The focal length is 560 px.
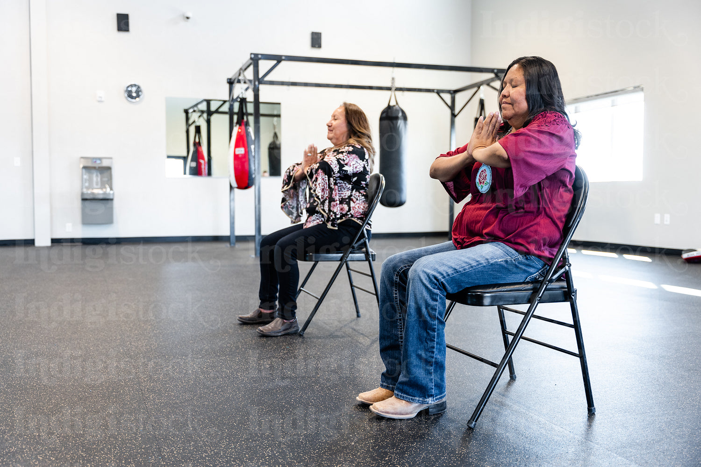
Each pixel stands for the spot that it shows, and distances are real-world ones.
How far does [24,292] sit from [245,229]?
4.33m

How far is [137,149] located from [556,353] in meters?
6.70

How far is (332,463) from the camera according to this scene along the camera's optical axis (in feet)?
4.87

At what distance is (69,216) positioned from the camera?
25.0 ft

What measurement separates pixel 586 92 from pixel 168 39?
18.5 ft

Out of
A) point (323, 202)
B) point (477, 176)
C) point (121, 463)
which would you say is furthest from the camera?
point (323, 202)

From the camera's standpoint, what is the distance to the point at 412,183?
29.6ft

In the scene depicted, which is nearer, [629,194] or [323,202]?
[323,202]

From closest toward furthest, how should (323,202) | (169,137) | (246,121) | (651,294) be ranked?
(323,202), (651,294), (246,121), (169,137)

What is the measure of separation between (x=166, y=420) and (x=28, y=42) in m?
7.27

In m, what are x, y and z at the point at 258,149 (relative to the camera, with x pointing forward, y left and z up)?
(5.86, 0.96, 0.88)

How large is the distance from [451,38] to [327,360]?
7872 millimetres

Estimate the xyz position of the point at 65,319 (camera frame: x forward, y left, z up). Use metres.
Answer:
(3.18, 1.62, -0.49)

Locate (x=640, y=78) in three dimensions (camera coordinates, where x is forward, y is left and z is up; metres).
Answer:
(6.42, -3.34, 1.78)

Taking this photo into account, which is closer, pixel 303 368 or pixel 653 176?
pixel 303 368

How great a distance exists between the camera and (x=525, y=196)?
1741 millimetres

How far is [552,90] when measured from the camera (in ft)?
5.73

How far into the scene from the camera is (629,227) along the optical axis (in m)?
6.73

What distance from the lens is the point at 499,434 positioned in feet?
5.48

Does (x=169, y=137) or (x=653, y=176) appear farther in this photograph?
(x=169, y=137)

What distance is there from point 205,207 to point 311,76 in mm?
2476

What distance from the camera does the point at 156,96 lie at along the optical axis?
771 cm

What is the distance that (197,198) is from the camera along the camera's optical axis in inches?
317
